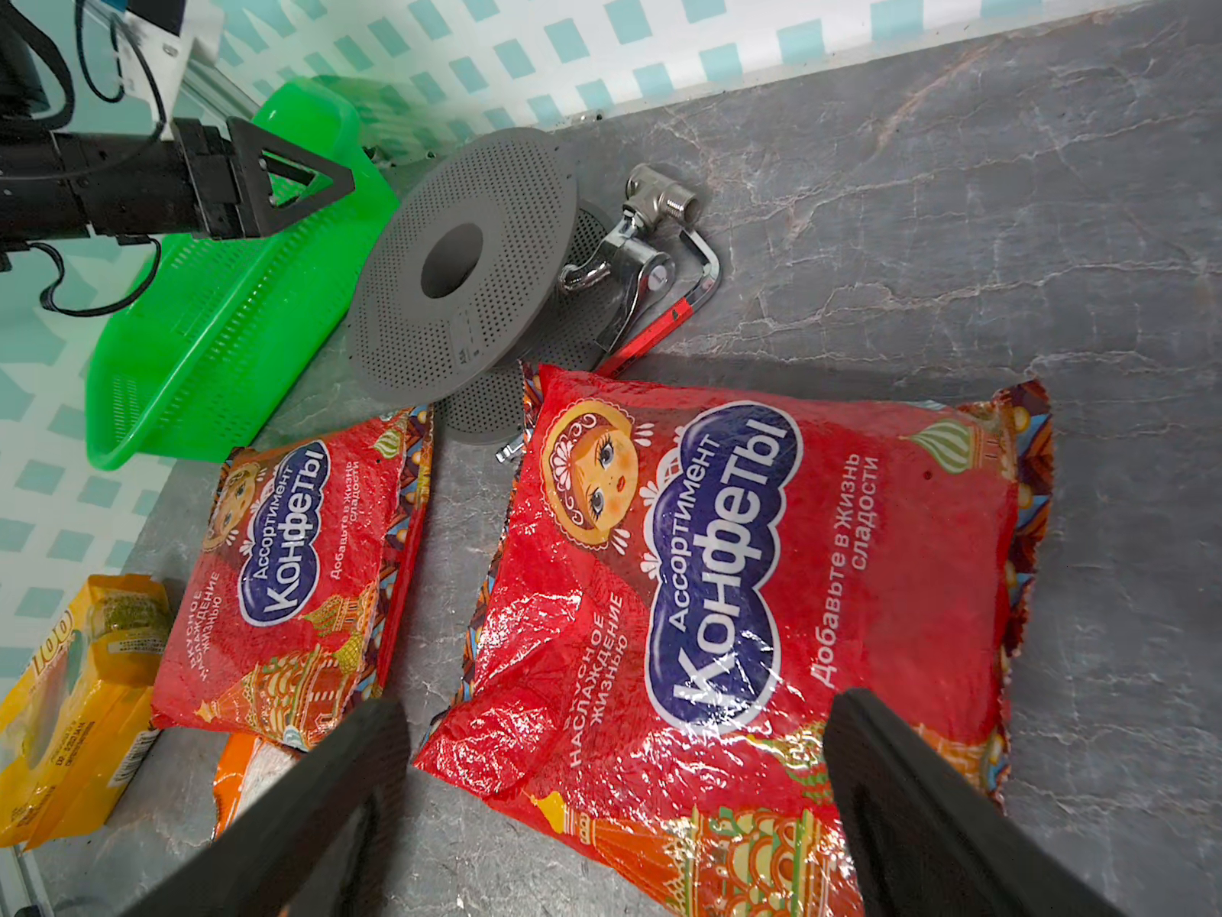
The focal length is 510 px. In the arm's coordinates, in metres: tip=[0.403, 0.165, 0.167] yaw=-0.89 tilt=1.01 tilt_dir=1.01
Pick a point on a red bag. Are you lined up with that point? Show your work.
Red bag: pixel (751, 555)
Going straight down, the gripper lands at: (753, 732)
Error right in the picture ~ 0.007 m
Error up in the picture ~ 0.055 m
Picture right, in the arm's axes = (cos(yaw), sin(yaw)) = (cos(-0.89), sin(-0.89)) = (0.629, -0.777)
Picture up, in the arm's axes = (-sin(yaw), cos(yaw)) = (0.777, 0.629)
Move = error right * picture right + error up * picture up = 0.007 * (0.629, -0.777) + 0.055 * (0.777, 0.629) = (0.047, 0.029) m
Target = tip + move = (0.403, 0.165) + (0.047, 0.029) = (0.450, 0.194) m
Length of the move = sqrt(0.047**2 + 0.029**2) = 0.055 m
Lined up (within 0.02 m)? 0.055 >= 0.02, so no
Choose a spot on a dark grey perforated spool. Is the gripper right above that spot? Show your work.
Dark grey perforated spool: pixel (420, 335)
Going straight down, the gripper lands at: (753, 732)
Error right in the picture ~ -0.189 m
Error up in the picture ~ 0.210 m
Picture right, in the arm's axes = (cos(yaw), sin(yaw)) = (cos(-0.89), sin(-0.89)) = (0.629, -0.777)
Picture up, in the arm's axes = (-sin(yaw), cos(yaw)) = (0.777, 0.629)
Move = error right * picture right + error up * picture up = -0.189 * (0.629, -0.777) + 0.210 * (0.777, 0.629) = (0.044, 0.279) m
Target = tip + move = (0.403, 0.165) + (0.044, 0.279) = (0.447, 0.444) m
Length of the move = sqrt(0.044**2 + 0.279**2) = 0.282 m
Lined up (within 0.02 m)? 0.282 >= 0.02, so no
